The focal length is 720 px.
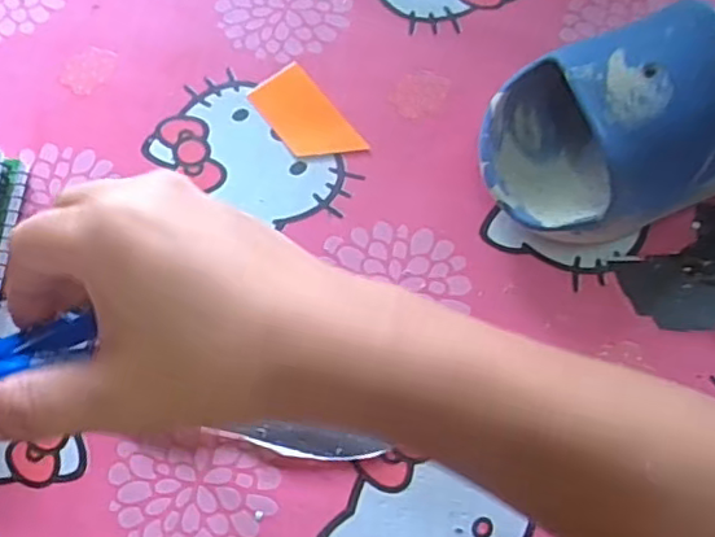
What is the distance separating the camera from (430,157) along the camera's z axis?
33.8 cm

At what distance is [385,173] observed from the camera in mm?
335

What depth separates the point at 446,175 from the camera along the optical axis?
1.098 feet

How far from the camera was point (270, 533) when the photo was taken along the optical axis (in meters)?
0.276

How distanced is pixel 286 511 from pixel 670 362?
0.544 feet

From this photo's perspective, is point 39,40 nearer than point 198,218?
No

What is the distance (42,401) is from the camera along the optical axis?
8.00 inches

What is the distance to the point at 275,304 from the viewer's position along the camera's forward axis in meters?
0.197

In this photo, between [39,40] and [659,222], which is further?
[39,40]

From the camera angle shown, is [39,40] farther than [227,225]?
Yes

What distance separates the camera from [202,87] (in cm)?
35.1

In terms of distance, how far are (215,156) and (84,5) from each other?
0.380 ft

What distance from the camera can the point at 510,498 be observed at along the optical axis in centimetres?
21.1

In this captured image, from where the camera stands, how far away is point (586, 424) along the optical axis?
0.198 meters

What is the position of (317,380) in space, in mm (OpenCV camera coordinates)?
(-11, 30, 195)

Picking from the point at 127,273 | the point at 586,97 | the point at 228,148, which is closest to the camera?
the point at 127,273

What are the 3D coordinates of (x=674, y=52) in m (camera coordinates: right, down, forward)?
(0.123, -0.084, 0.296)

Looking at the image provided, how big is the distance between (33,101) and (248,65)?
10.7cm

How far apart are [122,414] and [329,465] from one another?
10.8 centimetres

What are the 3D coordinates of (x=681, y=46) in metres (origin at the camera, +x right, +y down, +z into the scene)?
(0.126, -0.086, 0.295)

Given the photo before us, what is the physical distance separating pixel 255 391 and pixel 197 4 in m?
0.249

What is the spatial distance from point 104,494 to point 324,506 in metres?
0.088

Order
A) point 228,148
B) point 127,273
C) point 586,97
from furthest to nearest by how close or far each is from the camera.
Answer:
point 228,148, point 586,97, point 127,273
